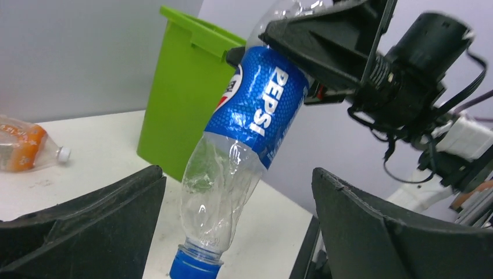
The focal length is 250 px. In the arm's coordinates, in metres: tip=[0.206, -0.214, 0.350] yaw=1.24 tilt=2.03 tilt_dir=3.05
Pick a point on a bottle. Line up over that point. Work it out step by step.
Bottle: pixel (261, 102)
Spot straight below the gripper: (224, 194)
Offset right in the image ≈ -0.001 m
Offset up in the image ≈ 0.036 m
Image right, in the arm's axes = (cos(yaw), sin(yaw)) = (cos(1.24), sin(1.24)) = (0.325, 0.946)
Image up, in the arm's axes = (-sin(yaw), cos(yaw)) = (-0.946, 0.325)
Move = offset right × image right + offset up × image up = -0.001 × (0.325, 0.946) + 0.036 × (-0.946, 0.325) = (-0.034, 0.011) m
Goal = tip + move = (0.206, -0.214) + (-0.034, 0.011) = (0.172, -0.203) m
Length of the move = √((-0.034)² + 0.011²) = 0.036 m
Lined up before the move (within 0.02 m)? 0.036 ≥ 0.02, so no
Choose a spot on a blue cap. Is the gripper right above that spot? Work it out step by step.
Blue cap: pixel (189, 267)
Spot straight below the gripper: (224, 194)
Offset right in the image ≈ -0.003 m
Offset up in the image ≈ -0.022 m
Image right, in the arm's axes = (cos(yaw), sin(yaw)) = (cos(1.24), sin(1.24)) = (0.325, 0.946)
Image up, in the arm's axes = (-sin(yaw), cos(yaw)) = (-0.946, 0.325)
Move = offset right × image right + offset up × image up = -0.003 × (0.325, 0.946) + (-0.022) × (-0.946, 0.325) = (0.020, -0.010) m
Goal = tip + move = (0.206, -0.214) + (0.020, -0.010) = (0.226, -0.224) m
Length of the move = √(0.020² + (-0.010)²) = 0.022 m
Lined up (within 0.02 m)? 0.022 ≥ 0.02, so no
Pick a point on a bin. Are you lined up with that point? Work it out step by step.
Bin: pixel (194, 72)
Spot straight below the gripper: (224, 194)
Offset right in the image ≈ -0.107 m
Offset up in the image ≈ 0.432 m
Image right, in the arm's axes = (cos(yaw), sin(yaw)) = (cos(1.24), sin(1.24)) = (0.325, 0.946)
Image up, in the arm's axes = (-sin(yaw), cos(yaw)) = (-0.946, 0.325)
Move = offset right × image right + offset up × image up = -0.107 × (0.325, 0.946) + 0.432 × (-0.946, 0.325) = (-0.443, 0.039) m
Goal = tip + move = (0.206, -0.214) + (-0.443, 0.039) = (-0.237, -0.175) m
Length of the move = √((-0.443)² + 0.039²) = 0.445 m
Lined up (within 0.02 m)? 0.445 ≥ 0.02, so no
